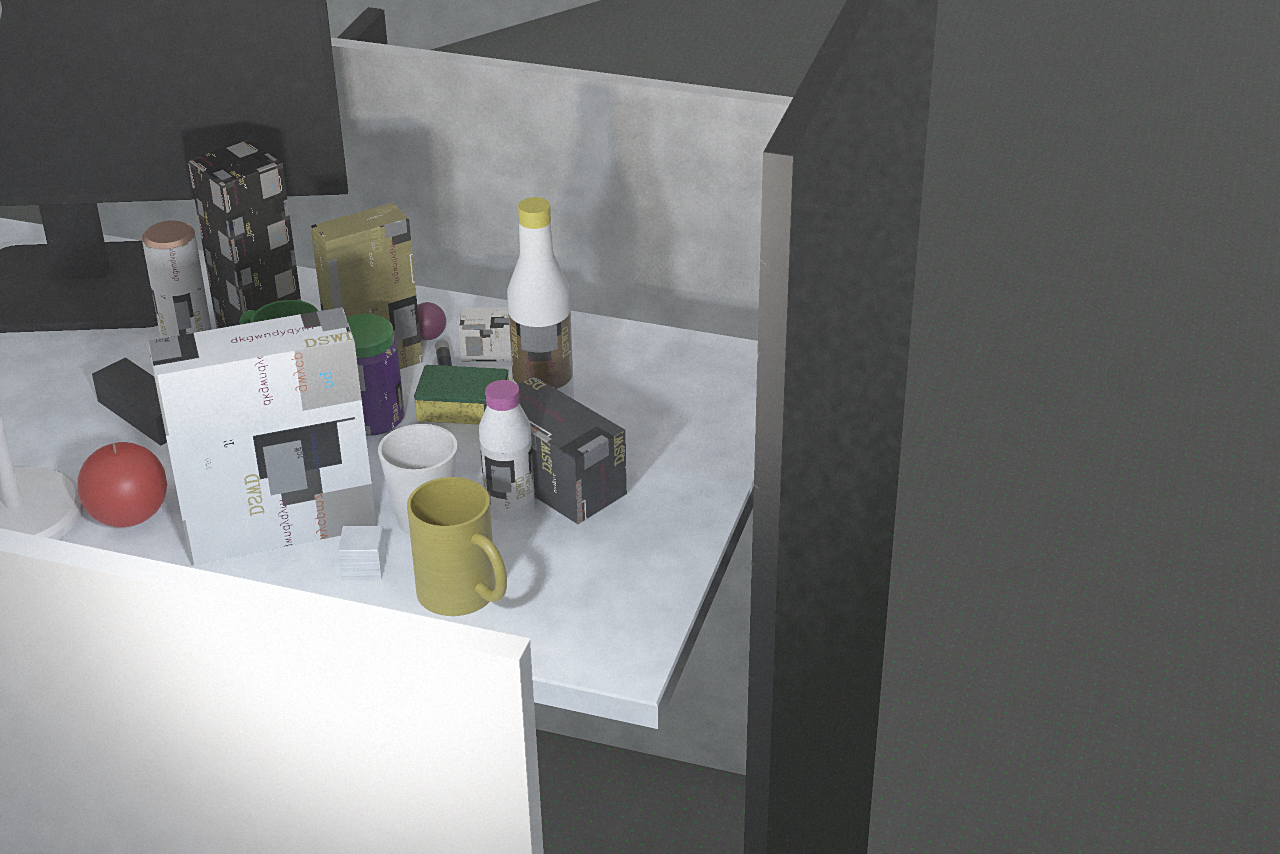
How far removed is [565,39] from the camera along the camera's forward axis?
461.1 centimetres

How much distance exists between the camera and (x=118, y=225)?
2.47 m

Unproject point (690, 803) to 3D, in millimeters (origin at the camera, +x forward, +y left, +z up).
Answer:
(2654, -69, -514)

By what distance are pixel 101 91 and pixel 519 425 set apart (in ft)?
2.01

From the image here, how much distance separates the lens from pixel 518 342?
1.88 meters

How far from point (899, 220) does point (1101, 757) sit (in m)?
1.21

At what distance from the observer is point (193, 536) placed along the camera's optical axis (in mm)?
1738

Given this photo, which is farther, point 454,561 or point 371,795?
point 454,561

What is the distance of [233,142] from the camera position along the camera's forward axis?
2036 mm

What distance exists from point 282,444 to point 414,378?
0.30 meters

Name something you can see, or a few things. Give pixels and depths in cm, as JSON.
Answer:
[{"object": "jar", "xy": [377, 372], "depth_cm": 186.4}, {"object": "cube", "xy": [362, 553], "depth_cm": 171.6}]

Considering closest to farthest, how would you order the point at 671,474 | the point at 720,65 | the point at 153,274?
the point at 671,474
the point at 153,274
the point at 720,65

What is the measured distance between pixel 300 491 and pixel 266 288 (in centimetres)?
32.2

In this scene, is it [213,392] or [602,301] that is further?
[602,301]

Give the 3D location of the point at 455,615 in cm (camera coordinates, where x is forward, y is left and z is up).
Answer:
(169.6, 16.1, -16.4)

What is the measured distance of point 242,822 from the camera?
4.430ft

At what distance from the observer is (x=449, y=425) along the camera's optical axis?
6.312ft

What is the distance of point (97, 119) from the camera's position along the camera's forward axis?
2013mm
